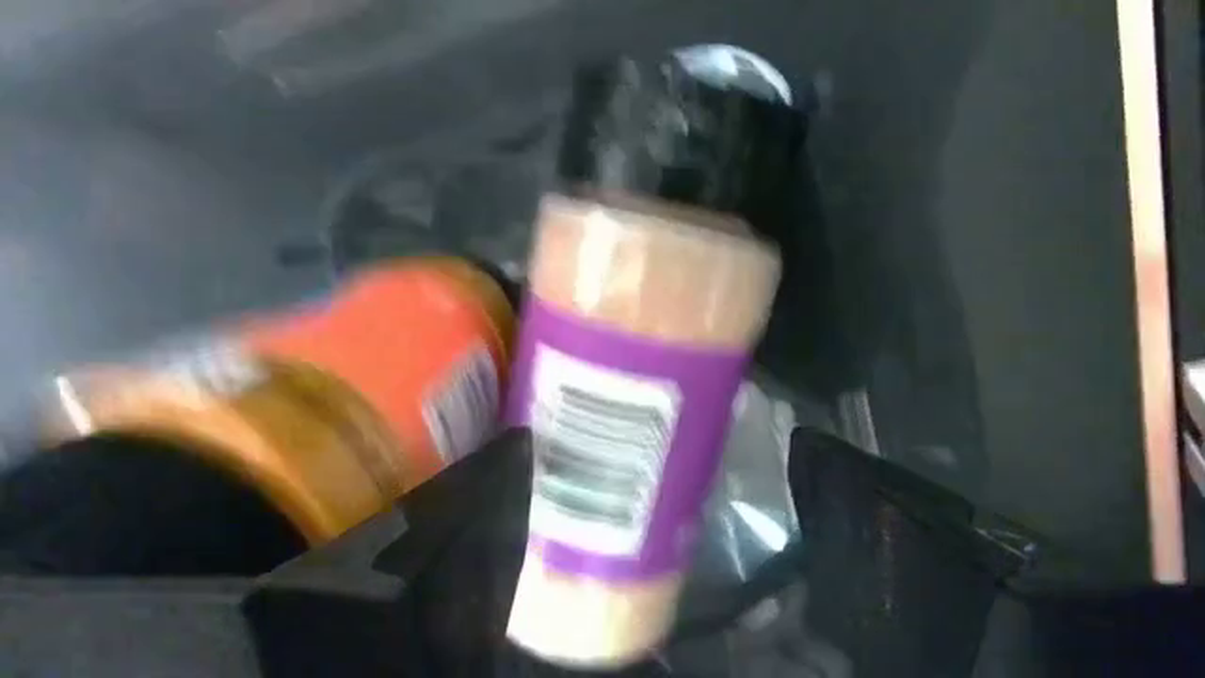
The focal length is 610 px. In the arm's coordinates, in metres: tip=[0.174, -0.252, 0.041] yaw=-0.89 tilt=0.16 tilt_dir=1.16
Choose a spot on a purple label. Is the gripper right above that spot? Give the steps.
Purple label: at (622, 396)
Where the gripper would land: (664, 450)
Error right in the picture ≈ -0.007 m
Error up in the picture ≈ 0.013 m
Picture right, in the arm's axes = (cos(yaw), sin(yaw)) = (cos(-0.89), sin(-0.89)) = (0.629, -0.777)
Picture up, in the arm's axes = (-sin(yaw), cos(yaw)) = (0.777, 0.629)
Move = error right × picture right + error up × picture up = -0.007 × (0.629, -0.777) + 0.013 × (0.777, 0.629) = (0.006, 0.014) m
Target = tip + move = (0.174, -0.252) + (0.006, 0.014) = (0.180, -0.238) m
Distance to move = √(0.006² + 0.014²) = 0.015 m
Lined up (within 0.02 m)? 0.015 < 0.02, so yes
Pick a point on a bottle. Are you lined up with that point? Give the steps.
Bottle: at (629, 358)
Where the gripper would land: (664, 450)
Error right in the picture ≈ -0.006 m
Error up in the picture ≈ 0.020 m
Picture right, in the arm's axes = (cos(yaw), sin(yaw)) = (cos(-0.89), sin(-0.89)) = (0.629, -0.777)
Picture up, in the arm's axes = (-sin(yaw), cos(yaw)) = (0.777, 0.629)
Move = error right × picture right + error up × picture up = -0.006 × (0.629, -0.777) + 0.020 × (0.777, 0.629) = (0.012, 0.017) m
Target = tip + move = (0.174, -0.252) + (0.012, 0.017) = (0.186, -0.235) m
Distance to move = √(0.012² + 0.017²) = 0.021 m
Lined up (within 0.02 m)? 0.021 ≥ 0.02, so no
